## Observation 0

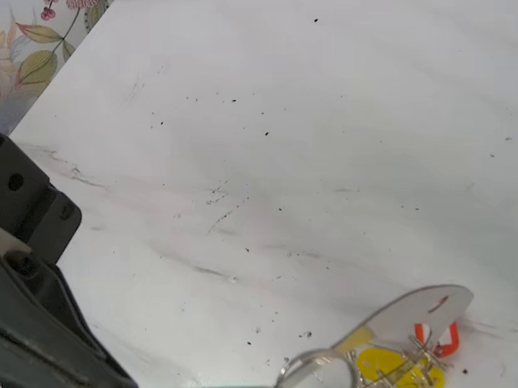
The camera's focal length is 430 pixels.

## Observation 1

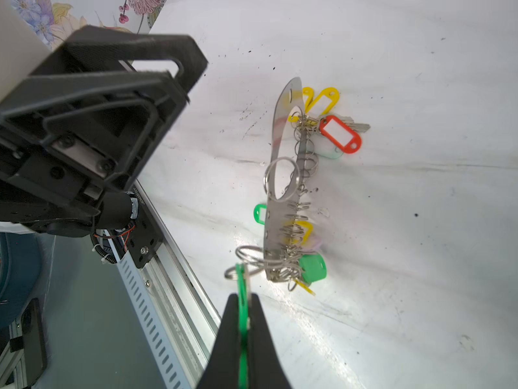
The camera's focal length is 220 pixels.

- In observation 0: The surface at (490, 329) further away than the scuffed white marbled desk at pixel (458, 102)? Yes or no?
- No.
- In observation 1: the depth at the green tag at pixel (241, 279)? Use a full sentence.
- In camera coordinates, the green tag at pixel (241, 279) has a depth of 8.8 centimetres.
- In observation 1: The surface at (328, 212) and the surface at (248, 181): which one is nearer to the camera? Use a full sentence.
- Between the surface at (248, 181) and the surface at (328, 212), the nearer to the camera turns out to be the surface at (328, 212).
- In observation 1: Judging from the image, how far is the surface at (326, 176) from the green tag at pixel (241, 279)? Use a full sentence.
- The estimated distance from the green tag at pixel (241, 279) to the surface at (326, 176) is 18.6 centimetres.
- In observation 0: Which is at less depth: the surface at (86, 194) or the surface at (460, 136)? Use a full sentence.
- Of the surface at (86, 194) and the surface at (460, 136), the one in front from the camera's view is the surface at (460, 136).
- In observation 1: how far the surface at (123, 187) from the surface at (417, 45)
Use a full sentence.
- The surface at (123, 187) and the surface at (417, 45) are 29.5 centimetres apart.
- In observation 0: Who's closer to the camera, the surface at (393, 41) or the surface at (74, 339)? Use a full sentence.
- From the camera's viewpoint, the closer of the surface at (393, 41) and the surface at (74, 339) is the surface at (74, 339).
